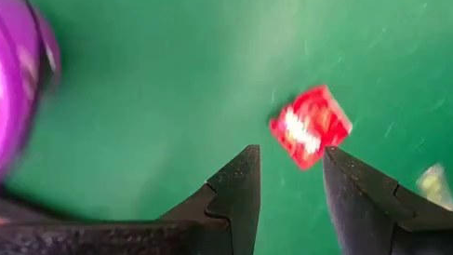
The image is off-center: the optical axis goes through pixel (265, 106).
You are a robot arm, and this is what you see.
Measured from the gripper fingertips, where does the shiny red candy packet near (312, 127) sit? Use centimeters and the camera axes x right, y down, z forward, and give x, y, z.
(4.1, 0.4, 22.3)

